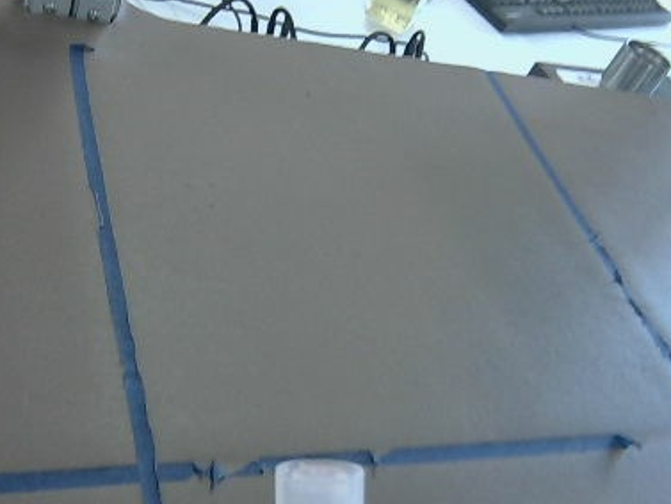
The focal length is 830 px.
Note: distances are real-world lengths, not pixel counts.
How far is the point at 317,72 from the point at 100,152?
23.8cm

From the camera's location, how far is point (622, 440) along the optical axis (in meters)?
0.535

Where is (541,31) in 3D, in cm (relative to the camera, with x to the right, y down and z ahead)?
(29.0, -31.2, 120.8)

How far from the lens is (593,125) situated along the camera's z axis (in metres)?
0.832

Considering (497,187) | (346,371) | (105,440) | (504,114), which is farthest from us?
(504,114)

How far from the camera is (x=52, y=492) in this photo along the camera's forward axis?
1.195 feet

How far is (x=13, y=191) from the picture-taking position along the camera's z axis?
0.481 meters

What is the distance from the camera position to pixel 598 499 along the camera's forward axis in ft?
1.613

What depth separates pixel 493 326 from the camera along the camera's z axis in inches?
22.21

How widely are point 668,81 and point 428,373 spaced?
656mm

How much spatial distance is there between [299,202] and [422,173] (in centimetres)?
12.7

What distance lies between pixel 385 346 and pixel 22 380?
0.713 feet

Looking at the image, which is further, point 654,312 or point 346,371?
point 654,312

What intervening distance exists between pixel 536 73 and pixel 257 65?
0.415m

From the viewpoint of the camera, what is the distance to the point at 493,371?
0.534 meters

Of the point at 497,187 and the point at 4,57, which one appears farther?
the point at 497,187

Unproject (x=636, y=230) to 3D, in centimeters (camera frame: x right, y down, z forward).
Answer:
(25.1, -1.8, 72.1)

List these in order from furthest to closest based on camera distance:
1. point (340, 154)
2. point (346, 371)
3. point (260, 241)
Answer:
1. point (340, 154)
2. point (260, 241)
3. point (346, 371)

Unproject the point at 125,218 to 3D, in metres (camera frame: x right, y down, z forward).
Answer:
(-0.129, -0.021, 0.501)

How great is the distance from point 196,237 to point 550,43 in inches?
32.92

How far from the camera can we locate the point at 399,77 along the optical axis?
75.2 centimetres

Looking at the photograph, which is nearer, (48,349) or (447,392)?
(48,349)

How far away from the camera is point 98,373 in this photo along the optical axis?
1.368 ft
